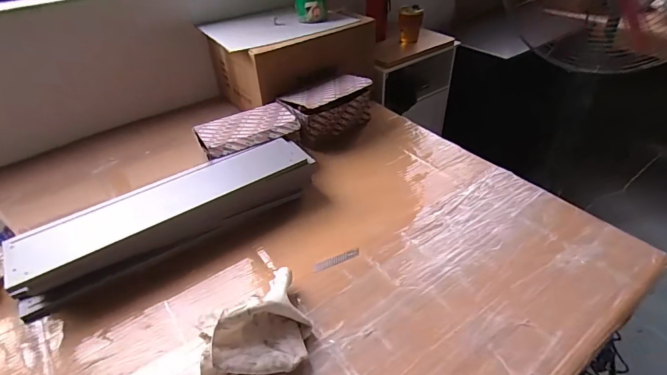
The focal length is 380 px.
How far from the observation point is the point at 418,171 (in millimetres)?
1010

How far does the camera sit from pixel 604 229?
794mm

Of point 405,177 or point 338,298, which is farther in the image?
point 405,177

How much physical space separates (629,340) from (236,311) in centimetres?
179.8

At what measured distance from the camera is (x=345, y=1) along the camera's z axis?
4.709ft

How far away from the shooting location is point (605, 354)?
0.910m

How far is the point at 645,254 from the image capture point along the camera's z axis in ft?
2.392

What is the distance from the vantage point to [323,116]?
103.2 centimetres

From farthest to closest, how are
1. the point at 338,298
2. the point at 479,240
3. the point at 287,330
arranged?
the point at 479,240 > the point at 338,298 > the point at 287,330

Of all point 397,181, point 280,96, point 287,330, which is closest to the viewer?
point 287,330

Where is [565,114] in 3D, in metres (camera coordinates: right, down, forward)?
(1.021, -0.320, 1.690)

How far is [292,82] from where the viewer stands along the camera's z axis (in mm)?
1125

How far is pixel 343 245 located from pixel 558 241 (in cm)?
42.9

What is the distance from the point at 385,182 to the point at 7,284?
774 mm

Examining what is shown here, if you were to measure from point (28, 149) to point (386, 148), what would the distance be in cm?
106.4

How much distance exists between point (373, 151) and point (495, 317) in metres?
0.539

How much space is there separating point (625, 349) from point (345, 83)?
5.323 feet

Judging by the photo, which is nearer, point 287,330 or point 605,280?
point 287,330

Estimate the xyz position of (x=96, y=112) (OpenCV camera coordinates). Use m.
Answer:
(-0.795, -0.253, 1.289)

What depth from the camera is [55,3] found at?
43.03 inches

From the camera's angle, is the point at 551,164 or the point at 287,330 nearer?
the point at 287,330

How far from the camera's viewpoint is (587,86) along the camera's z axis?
1.603 metres

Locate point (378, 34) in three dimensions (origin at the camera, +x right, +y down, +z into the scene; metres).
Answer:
(0.174, -0.598, 1.501)
